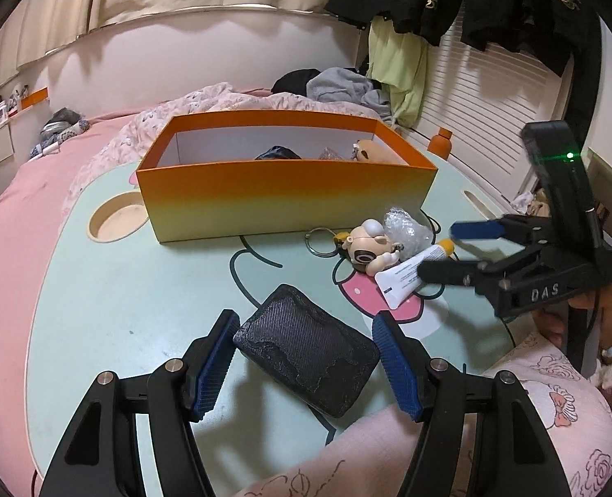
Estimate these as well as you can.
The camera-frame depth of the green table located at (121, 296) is 5.6in.
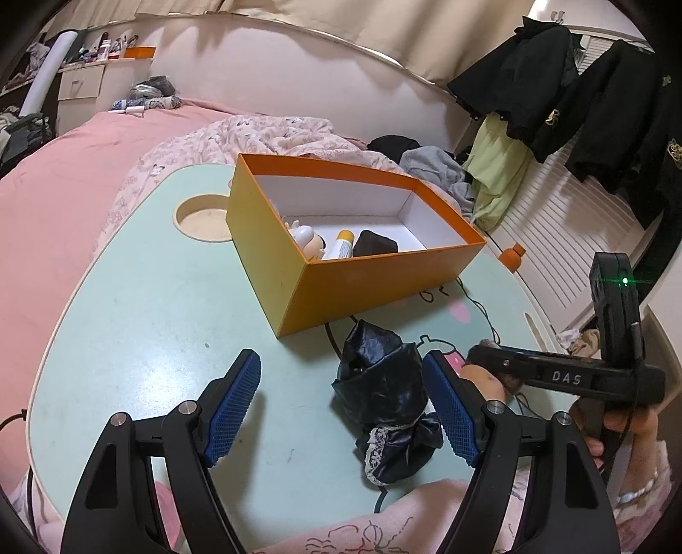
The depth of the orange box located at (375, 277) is 6.8in.
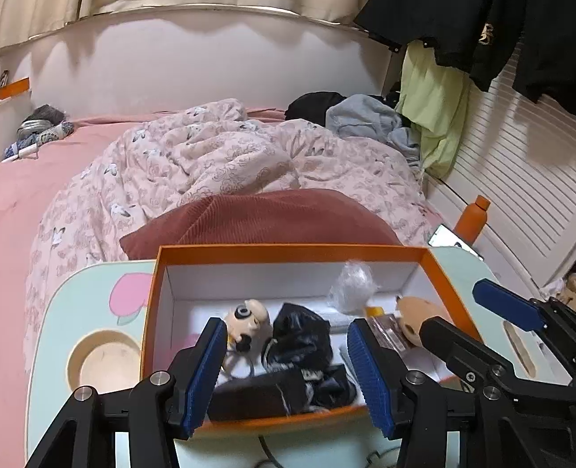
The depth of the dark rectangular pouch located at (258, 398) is 4.9in.
